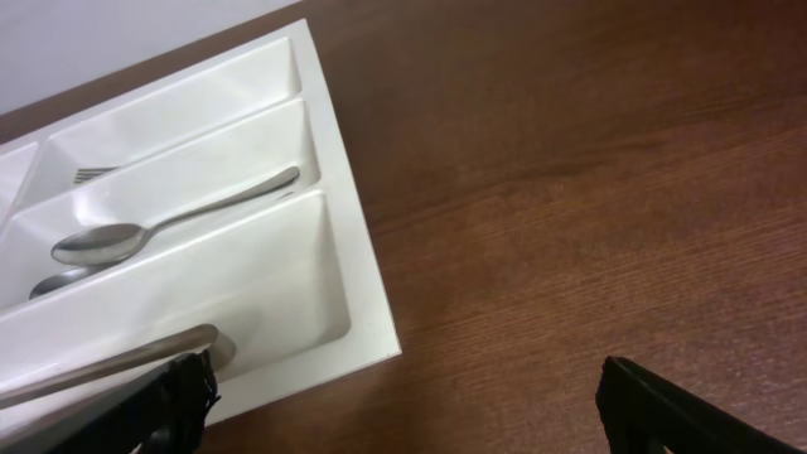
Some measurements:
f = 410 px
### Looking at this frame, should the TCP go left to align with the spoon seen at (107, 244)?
Yep

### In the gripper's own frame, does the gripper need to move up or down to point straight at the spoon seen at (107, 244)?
Down

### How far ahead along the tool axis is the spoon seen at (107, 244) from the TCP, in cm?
20.1 cm

